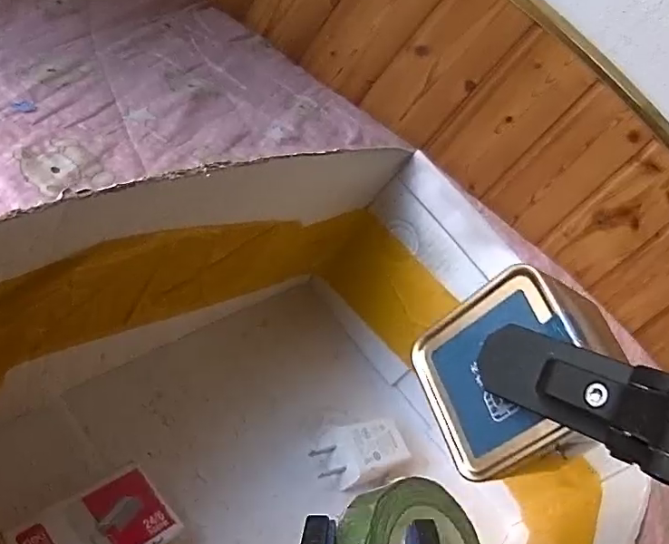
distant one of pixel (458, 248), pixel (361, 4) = pixel (361, 4)
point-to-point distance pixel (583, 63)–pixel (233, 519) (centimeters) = 55.5
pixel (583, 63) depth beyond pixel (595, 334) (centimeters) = 39.5
